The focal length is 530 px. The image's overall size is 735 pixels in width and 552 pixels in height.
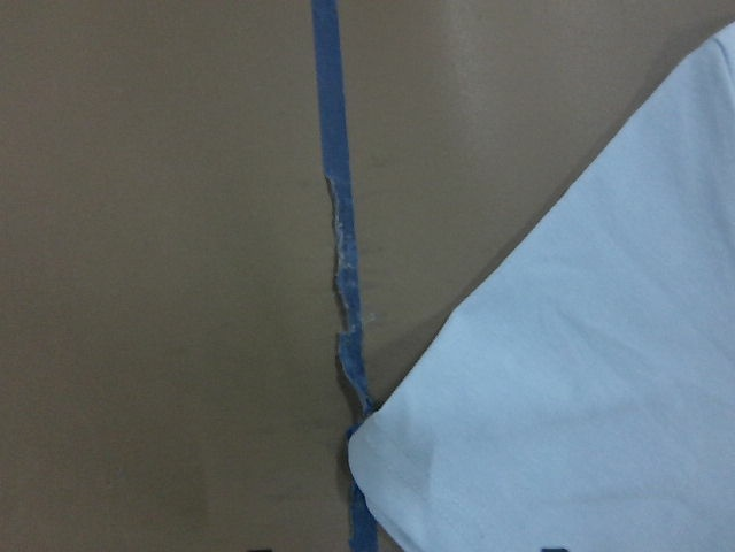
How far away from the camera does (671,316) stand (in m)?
0.214

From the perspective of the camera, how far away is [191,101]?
19.5 cm

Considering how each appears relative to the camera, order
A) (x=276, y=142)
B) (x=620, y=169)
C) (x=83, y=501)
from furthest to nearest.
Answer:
(x=620, y=169), (x=276, y=142), (x=83, y=501)

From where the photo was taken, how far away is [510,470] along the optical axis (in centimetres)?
19.2

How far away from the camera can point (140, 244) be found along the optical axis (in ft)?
0.602

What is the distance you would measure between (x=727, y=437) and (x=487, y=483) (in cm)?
10.1

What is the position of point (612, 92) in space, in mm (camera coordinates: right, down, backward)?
(104, -79, -226)

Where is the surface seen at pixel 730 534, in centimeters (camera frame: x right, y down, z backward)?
(13.8, 9.7, -20.1)

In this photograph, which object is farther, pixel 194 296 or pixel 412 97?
pixel 412 97

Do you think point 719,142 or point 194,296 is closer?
point 194,296

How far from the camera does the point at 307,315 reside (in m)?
0.189

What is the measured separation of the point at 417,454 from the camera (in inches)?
7.32

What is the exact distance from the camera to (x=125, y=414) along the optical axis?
0.570 feet

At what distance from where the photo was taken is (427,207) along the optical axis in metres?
0.203

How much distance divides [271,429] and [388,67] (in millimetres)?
143

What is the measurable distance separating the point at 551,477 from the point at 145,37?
0.718 ft

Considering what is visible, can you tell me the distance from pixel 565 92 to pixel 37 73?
7.94 inches

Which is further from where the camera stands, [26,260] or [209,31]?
[209,31]

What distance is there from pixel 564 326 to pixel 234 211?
131 millimetres

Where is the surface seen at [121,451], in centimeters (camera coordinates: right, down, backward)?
(-8.0, 5.5, -17.2)

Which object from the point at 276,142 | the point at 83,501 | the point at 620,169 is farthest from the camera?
the point at 620,169

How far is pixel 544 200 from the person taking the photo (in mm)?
212

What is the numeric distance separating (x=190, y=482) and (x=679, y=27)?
0.274m
